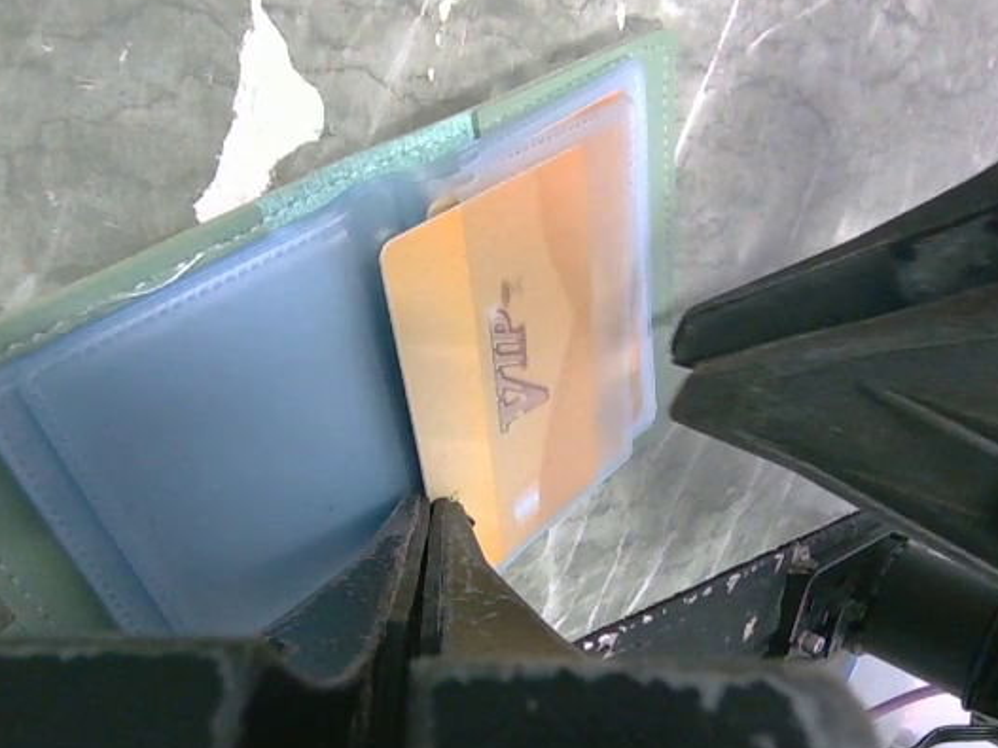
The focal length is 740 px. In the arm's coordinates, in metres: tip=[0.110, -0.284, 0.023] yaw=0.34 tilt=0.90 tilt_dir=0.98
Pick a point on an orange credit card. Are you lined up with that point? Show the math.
Orange credit card: pixel (533, 349)
Going straight down, the gripper lands at: (436, 505)
Offset right in the image: about 0.025 m
Offset up in the image: about 0.029 m
Image right, in the arm's axes = (cos(yaw), sin(yaw)) = (cos(0.34), sin(0.34)) = (0.943, 0.333)
Image up, in the arm's axes = (-sin(yaw), cos(yaw)) = (-0.333, 0.943)
Move = offset right * image right + offset up * image up = 0.025 * (0.943, 0.333) + 0.029 * (-0.333, 0.943) = (0.014, 0.036) m
Target = tip + move = (0.110, -0.284) + (0.014, 0.036) = (0.124, -0.248) m
Distance to move = sqrt(0.014^2 + 0.036^2) = 0.039 m
Lined up (within 0.02 m)? 0.039 >= 0.02, so no
